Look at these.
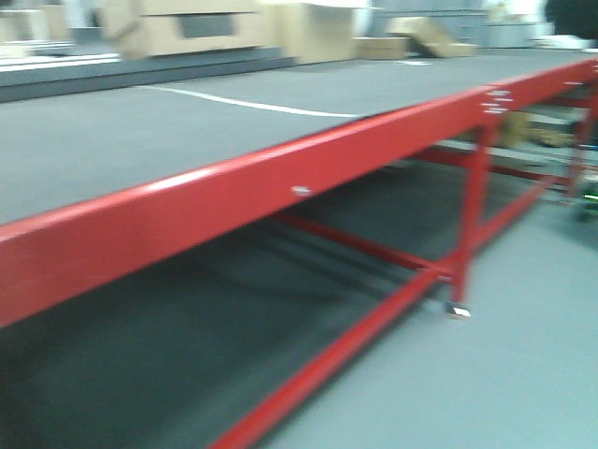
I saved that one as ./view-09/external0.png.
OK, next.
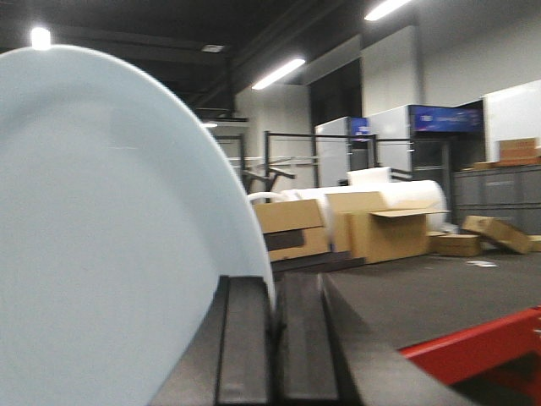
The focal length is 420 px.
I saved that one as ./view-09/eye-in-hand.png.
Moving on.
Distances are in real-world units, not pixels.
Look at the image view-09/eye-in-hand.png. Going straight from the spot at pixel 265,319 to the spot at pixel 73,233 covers ten centimetres.
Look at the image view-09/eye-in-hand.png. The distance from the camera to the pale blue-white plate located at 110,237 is sixteen centimetres.
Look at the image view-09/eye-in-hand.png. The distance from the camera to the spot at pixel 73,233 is sixteen centimetres.
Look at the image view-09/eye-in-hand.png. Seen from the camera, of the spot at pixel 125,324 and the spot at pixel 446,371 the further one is the spot at pixel 446,371.
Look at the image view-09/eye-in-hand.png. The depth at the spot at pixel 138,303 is fifteen centimetres.
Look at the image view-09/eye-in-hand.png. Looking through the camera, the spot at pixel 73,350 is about fifteen centimetres away.
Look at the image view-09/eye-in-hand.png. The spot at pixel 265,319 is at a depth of nine centimetres.
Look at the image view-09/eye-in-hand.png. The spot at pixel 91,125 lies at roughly sixteen centimetres from the camera.
